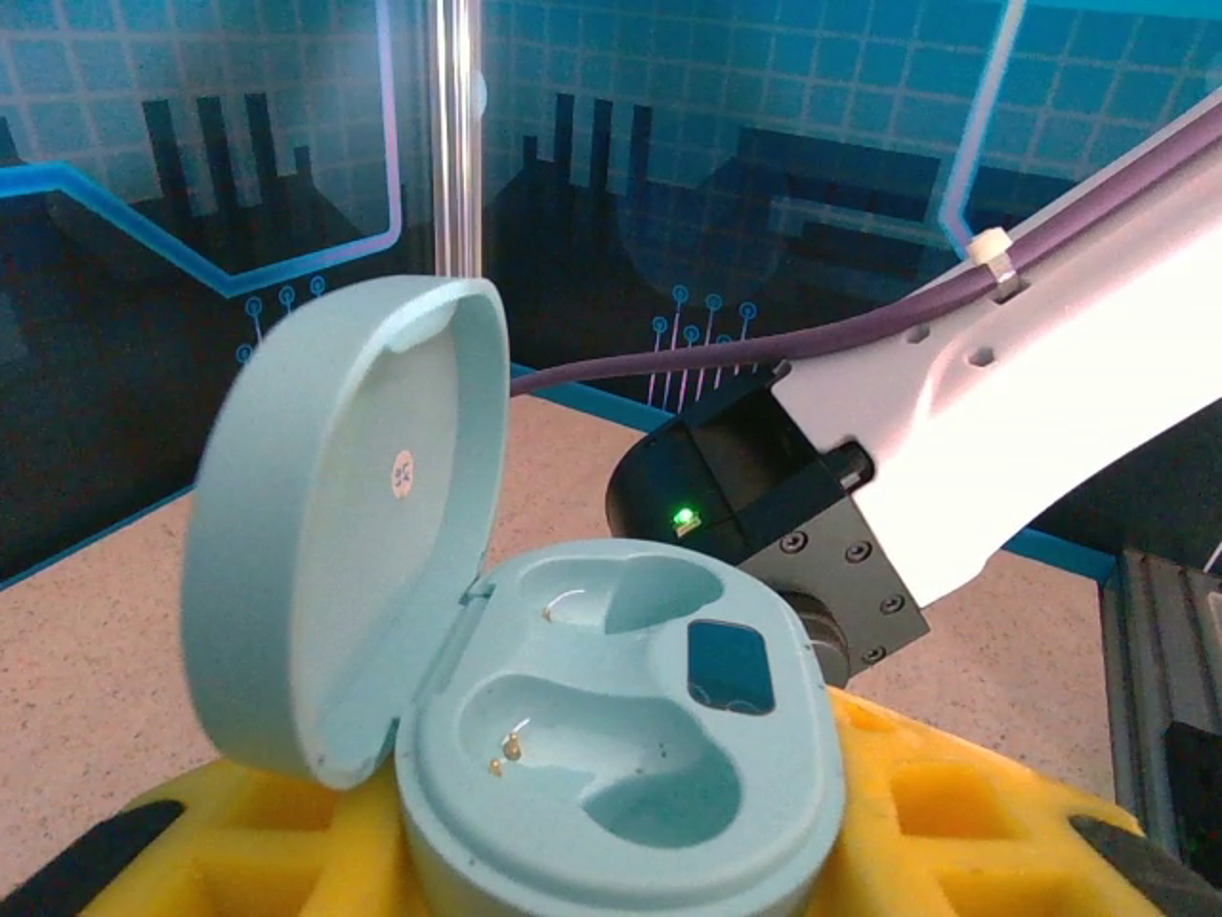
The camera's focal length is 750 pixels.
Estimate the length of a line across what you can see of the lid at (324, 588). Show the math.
True span ~ 4.1 cm
Edges: (284, 772), (394, 278)
Span in pixels = sqrt((394 - 284)**2 + (772 - 278)**2) = 506 px
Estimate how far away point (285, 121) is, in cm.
62.8
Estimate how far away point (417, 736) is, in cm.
6.5
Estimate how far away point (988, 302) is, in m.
0.173
